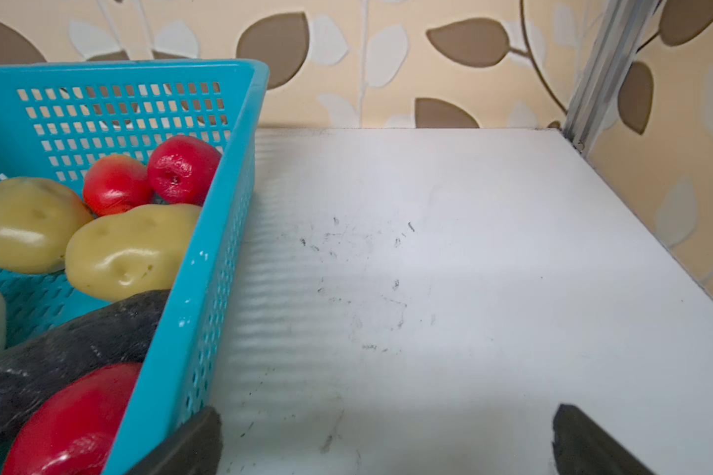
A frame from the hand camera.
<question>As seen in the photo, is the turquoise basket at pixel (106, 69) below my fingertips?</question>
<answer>No</answer>
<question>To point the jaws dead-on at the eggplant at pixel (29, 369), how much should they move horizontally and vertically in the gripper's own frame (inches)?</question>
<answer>Left: 6 inches, down: 1 inch</answer>
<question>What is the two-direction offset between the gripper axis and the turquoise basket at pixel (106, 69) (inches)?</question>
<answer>Left: 9 inches, up: 3 inches</answer>
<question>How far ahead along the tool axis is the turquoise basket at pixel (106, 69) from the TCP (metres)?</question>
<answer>0.26 metres</answer>
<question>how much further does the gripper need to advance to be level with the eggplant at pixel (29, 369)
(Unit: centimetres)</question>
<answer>5 centimetres</answer>
